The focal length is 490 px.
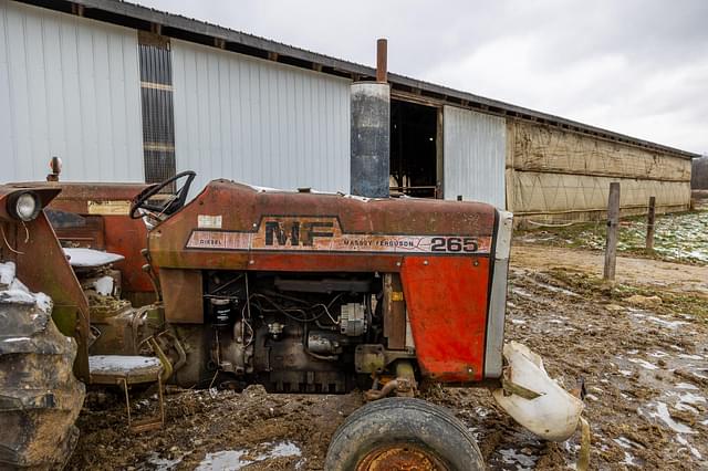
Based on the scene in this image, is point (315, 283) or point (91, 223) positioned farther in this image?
point (91, 223)

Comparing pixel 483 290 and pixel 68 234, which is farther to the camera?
pixel 68 234

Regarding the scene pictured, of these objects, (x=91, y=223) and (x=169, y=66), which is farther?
(x=169, y=66)

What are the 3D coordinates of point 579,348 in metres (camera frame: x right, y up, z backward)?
(1.83, -0.92, -4.01)

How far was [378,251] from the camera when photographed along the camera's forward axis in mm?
2049

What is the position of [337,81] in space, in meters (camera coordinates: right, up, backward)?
(-0.26, 2.47, -7.89)

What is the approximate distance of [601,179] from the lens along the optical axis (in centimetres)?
1684

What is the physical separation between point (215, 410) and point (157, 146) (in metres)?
3.93

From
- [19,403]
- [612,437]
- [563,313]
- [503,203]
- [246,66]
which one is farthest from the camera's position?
[503,203]

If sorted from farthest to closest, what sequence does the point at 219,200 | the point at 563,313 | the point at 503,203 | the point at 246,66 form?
the point at 503,203, the point at 246,66, the point at 563,313, the point at 219,200

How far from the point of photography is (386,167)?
3.25 meters

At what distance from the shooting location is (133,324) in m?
2.19

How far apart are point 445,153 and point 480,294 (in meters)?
8.88

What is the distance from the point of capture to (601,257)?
9.14 m

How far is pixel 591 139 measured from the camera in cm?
1639

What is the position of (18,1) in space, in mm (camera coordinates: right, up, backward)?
(-3209, 2237, -4715)

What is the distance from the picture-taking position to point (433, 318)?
2.08 m

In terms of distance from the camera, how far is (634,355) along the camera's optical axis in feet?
12.8

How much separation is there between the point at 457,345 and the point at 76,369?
1.55 m

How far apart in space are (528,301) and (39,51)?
5807 millimetres

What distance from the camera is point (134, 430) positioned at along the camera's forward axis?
6.68ft

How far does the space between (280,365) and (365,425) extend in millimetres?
609

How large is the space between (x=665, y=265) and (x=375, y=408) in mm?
8137
